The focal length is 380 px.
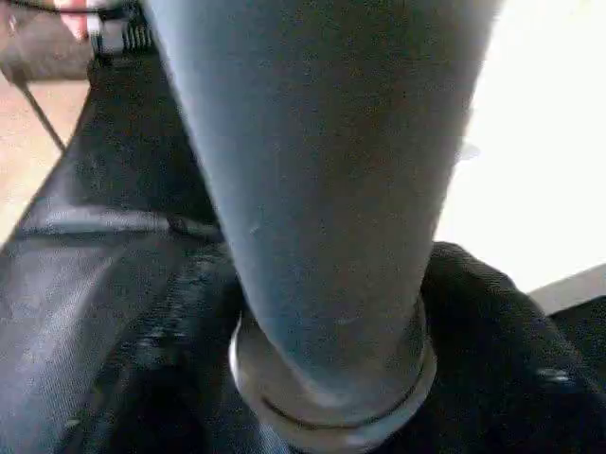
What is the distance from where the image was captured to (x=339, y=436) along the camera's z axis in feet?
0.303

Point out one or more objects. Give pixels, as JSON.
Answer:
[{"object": "collar", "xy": [332, 397]}]

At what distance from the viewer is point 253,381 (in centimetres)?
9.2
